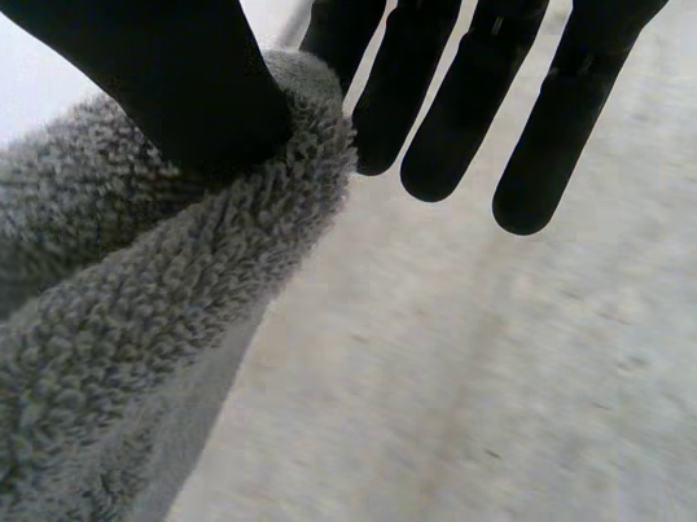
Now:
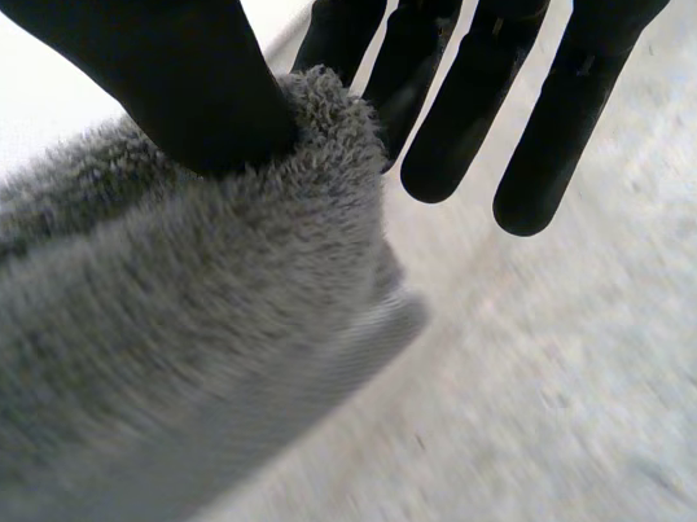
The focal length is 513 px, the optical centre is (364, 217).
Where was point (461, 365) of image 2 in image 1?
[511, 354]
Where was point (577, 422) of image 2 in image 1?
[660, 379]
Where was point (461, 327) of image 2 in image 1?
[499, 312]
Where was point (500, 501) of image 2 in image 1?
[602, 497]
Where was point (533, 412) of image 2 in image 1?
[606, 382]
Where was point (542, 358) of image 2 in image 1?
[597, 319]
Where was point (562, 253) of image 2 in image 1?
[584, 204]
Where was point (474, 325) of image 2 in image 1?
[513, 307]
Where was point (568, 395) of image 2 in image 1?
[639, 352]
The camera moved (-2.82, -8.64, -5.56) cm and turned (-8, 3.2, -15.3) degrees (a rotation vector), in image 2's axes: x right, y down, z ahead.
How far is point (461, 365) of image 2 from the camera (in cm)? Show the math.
Same point in image 1: (511, 354)
Lens distortion: small
Corrected for the turn = (511, 354) rotated by (8, -3.2, 15.3) degrees = (447, 308)
Disparity in y = 308 − 365 = -57 px
Pixels from centre = 308 − 217 = 91 px
Depth = (focal length × move down − pixels from centre × move ahead) / disparity = (513 × (-8.64) − 91 × (-5.56)) / (-57) = (-4432.32 − (-505.96)) / (-57) = -3926.36 / (-57) = 68.9 cm
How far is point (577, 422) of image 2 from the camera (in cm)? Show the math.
Same point in image 1: (660, 379)
Lens distortion: small
Corrected for the turn = (660, 379) rotated by (8, -3.2, 15.3) degrees = (572, 363)
Disparity in y = 363 − 422 = -59 px
Pixels from centre = 363 − 217 = 146 px
Depth = (focal length × move down − pixels from centre × move ahead) / disparity = (513 × (-8.64) − 146 × (-5.56)) / (-59) = (-4432.32 − (-811.76)) / (-59) = -3620.56 / (-59) = 61.4 cm
